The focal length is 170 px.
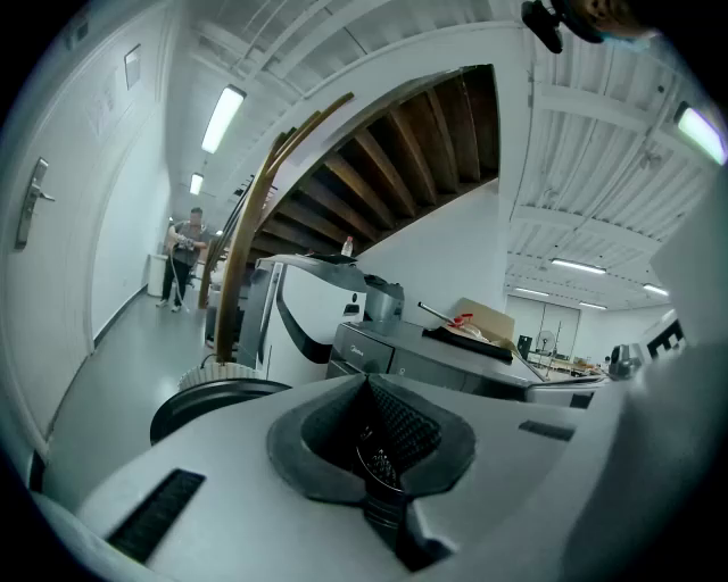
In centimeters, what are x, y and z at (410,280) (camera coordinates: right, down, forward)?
(49.7, -11.3, 186.6)

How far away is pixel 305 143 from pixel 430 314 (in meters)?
1.969

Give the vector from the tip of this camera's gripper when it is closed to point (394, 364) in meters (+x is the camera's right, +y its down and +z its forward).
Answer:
(0.062, 0.125, 0.281)

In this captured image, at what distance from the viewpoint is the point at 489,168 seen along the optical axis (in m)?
1.355

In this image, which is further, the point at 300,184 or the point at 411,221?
the point at 411,221

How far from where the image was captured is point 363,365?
0.433m

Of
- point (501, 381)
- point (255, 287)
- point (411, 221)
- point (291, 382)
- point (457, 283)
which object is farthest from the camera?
point (411, 221)

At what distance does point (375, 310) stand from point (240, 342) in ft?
3.382

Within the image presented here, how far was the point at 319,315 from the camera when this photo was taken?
78.5 centimetres

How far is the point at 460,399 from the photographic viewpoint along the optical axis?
6.8 cm

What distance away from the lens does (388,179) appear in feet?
4.188

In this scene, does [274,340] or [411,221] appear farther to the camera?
[411,221]

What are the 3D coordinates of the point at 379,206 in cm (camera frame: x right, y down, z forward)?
(14.3, -85.2, 162.9)

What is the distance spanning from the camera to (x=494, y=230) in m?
1.466

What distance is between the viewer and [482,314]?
55.88 inches

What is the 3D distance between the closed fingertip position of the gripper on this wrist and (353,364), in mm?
380

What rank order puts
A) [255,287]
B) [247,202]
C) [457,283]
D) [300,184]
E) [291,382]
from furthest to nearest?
[457,283] > [247,202] > [300,184] > [255,287] > [291,382]

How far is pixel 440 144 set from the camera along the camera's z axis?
41.56 inches

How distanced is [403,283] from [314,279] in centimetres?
130.5

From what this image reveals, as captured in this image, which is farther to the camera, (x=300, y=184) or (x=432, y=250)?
(x=432, y=250)

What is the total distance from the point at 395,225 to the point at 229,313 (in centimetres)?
197.3

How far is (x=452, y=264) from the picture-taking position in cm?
166.2

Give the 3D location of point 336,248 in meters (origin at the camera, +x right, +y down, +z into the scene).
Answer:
(-0.371, -0.538, 2.137)

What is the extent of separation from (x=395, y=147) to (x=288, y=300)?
4.360 feet

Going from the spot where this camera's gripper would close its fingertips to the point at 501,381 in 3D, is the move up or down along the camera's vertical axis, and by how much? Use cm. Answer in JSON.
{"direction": "down", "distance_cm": 12.8}

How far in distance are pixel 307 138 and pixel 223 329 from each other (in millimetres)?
1840

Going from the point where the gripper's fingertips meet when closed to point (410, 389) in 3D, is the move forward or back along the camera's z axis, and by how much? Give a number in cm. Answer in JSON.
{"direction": "back", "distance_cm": 2.6}
